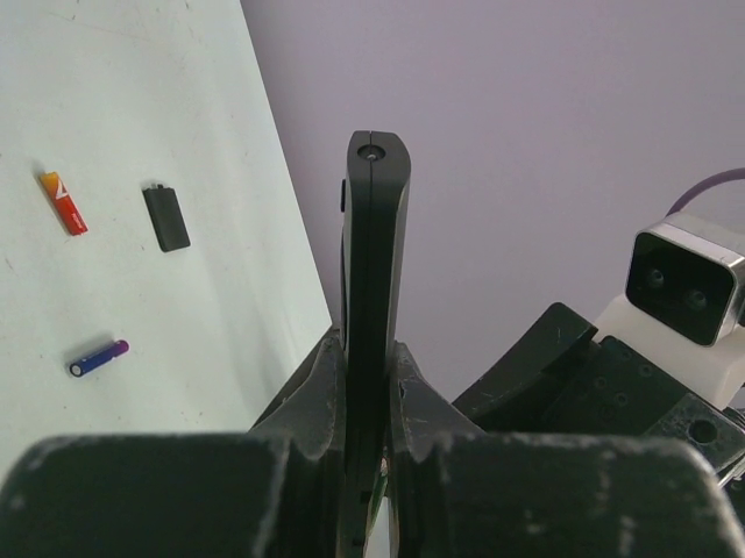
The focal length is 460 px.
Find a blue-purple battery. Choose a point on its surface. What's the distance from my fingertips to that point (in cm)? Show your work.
Where the fingertips would meet: pixel (370, 336), depth ≈ 14.9 cm
Blue-purple battery: pixel (89, 363), depth ≈ 29.5 cm
Forward = object depth - fingertip depth = 29.5 - 14.9 = 14.6 cm
Right of the fingertips ≈ -18.7 cm
Down from the fingertips ≈ 3.5 cm
Total distance = √(forward² + right² + down²) = √(14.6² + (-18.7)² + 3.5²) = 24.0 cm
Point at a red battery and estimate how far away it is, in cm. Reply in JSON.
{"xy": [65, 208], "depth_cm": 30.2}
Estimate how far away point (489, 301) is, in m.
0.781
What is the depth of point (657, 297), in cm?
19.4
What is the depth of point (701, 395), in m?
0.180
